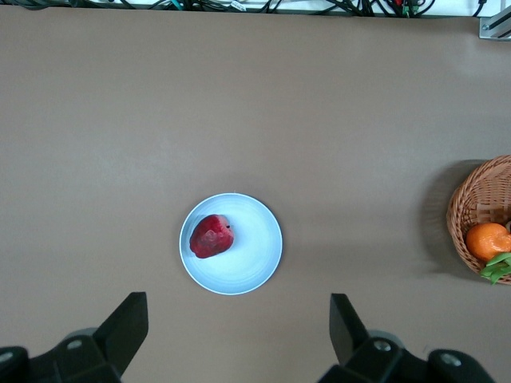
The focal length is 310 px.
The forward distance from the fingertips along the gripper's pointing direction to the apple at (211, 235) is 37.9 centimetres.
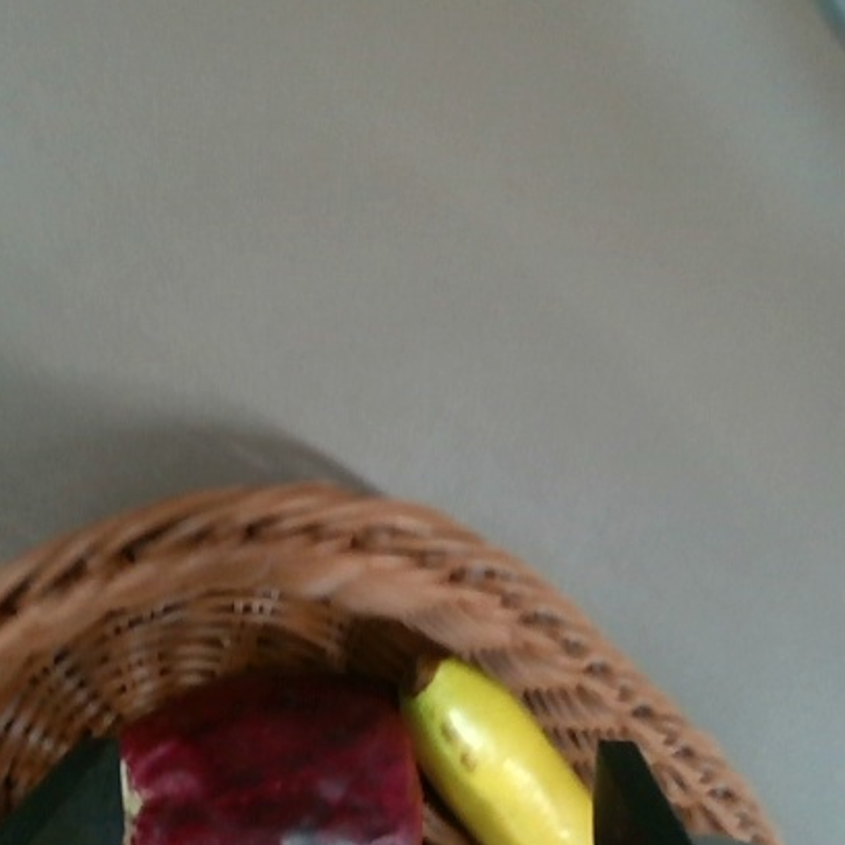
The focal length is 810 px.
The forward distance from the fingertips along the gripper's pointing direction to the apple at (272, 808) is 2.6 centimetres.
